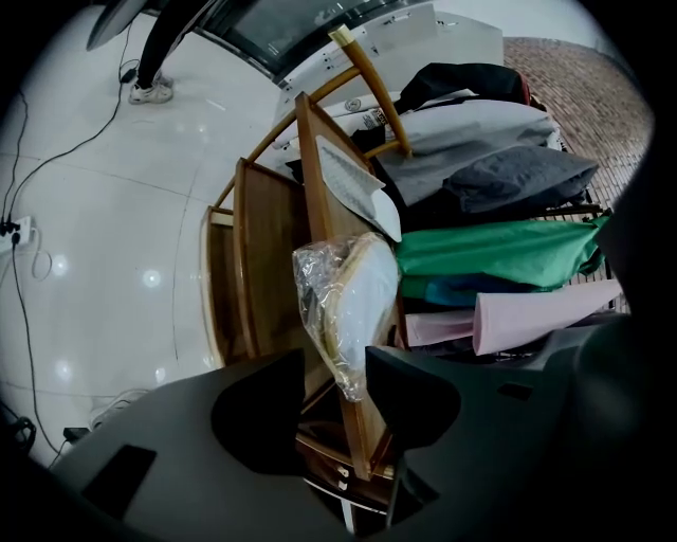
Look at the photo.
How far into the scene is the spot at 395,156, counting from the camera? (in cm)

43.4 cm

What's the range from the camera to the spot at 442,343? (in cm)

38.2 cm

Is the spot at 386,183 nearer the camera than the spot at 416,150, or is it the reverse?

the spot at 416,150

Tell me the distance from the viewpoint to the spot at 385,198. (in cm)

34.4 cm

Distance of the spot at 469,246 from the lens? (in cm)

29.8 cm

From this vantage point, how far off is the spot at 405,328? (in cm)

37.5 cm

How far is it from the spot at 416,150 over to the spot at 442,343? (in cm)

57.0 cm

